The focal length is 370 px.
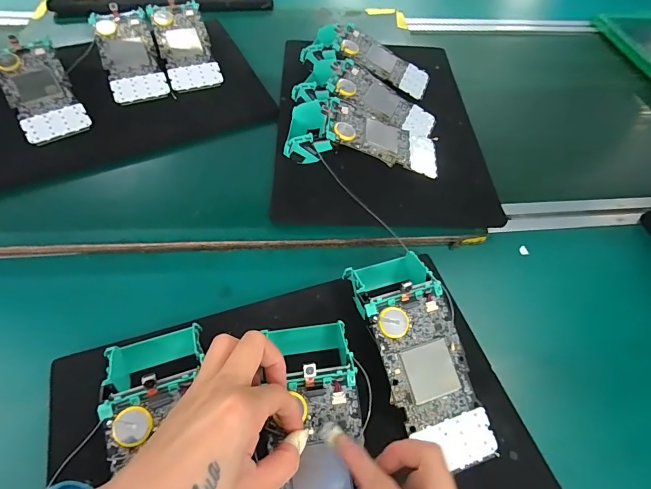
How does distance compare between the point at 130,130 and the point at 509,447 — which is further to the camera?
the point at 130,130

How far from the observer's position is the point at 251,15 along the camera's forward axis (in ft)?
2.098

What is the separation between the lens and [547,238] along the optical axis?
41.3 cm

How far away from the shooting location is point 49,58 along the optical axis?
465 mm

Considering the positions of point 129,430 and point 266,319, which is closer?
point 129,430

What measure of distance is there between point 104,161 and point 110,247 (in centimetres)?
11.9

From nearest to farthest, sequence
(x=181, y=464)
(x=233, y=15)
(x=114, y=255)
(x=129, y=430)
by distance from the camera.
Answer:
(x=181, y=464) → (x=129, y=430) → (x=114, y=255) → (x=233, y=15)

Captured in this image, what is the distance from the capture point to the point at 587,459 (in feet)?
1.063

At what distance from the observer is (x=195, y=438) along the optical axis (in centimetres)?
19.1

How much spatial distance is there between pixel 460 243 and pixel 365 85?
0.228m

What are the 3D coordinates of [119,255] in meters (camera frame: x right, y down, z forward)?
(-0.212, 0.012, 0.385)

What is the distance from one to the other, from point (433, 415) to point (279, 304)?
0.517 ft

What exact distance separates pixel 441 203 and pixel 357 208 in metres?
0.094

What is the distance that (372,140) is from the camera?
0.411 meters

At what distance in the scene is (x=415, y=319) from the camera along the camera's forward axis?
30.4cm

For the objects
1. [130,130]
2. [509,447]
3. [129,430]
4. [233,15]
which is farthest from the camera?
[233,15]

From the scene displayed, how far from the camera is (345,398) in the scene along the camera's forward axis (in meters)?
0.268

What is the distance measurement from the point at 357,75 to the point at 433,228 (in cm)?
21.9

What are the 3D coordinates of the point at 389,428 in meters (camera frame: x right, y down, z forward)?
(0.048, 0.138, 0.281)

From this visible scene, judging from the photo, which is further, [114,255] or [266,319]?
[114,255]

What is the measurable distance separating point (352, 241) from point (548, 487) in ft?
0.840

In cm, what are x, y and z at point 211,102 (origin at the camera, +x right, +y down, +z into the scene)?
(-15.0, -18.5, 49.0)

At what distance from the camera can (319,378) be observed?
0.885ft
